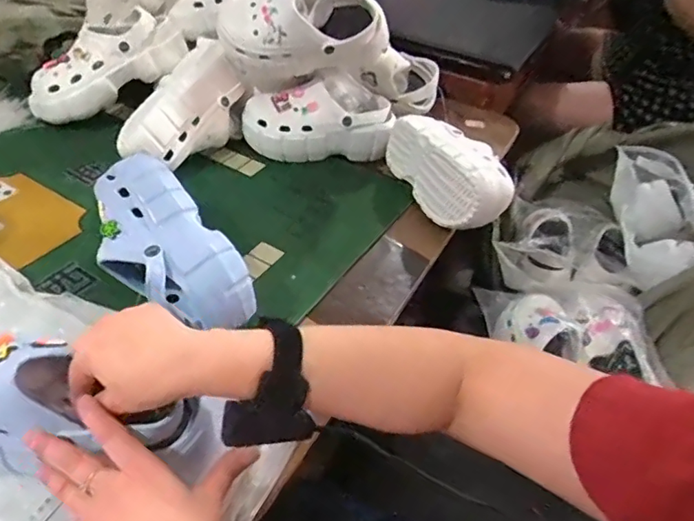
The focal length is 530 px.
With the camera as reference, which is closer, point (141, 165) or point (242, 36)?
point (141, 165)

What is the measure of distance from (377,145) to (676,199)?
2.009 ft

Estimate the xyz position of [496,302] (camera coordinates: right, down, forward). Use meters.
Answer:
(0.276, 0.078, 0.982)

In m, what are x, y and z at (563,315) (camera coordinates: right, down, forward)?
(0.367, 0.094, 0.900)

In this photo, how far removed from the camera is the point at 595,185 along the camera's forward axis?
1390mm

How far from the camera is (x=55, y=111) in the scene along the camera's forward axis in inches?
35.42

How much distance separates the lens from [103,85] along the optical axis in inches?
35.05

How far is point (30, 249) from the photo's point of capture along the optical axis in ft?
2.266

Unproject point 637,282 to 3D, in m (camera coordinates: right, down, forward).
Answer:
(0.525, 0.039, 0.960)

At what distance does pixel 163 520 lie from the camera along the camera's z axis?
347 mm

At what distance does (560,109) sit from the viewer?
1443 millimetres

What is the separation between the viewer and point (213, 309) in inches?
21.39

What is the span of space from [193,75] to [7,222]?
1.118ft

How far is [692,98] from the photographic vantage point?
1.321 meters

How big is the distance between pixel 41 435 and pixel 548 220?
93.6cm

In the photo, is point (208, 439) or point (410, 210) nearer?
point (208, 439)

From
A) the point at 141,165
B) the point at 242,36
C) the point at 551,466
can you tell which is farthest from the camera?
the point at 242,36

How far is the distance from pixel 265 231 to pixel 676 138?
995 mm

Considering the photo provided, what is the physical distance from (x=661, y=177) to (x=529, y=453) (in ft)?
2.806

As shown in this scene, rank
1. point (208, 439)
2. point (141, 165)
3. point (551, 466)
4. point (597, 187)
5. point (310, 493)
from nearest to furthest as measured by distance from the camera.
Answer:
1. point (551, 466)
2. point (208, 439)
3. point (310, 493)
4. point (141, 165)
5. point (597, 187)

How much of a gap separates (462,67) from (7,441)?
0.997 metres

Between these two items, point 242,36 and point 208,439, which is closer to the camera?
point 208,439

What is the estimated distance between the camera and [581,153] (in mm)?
1278
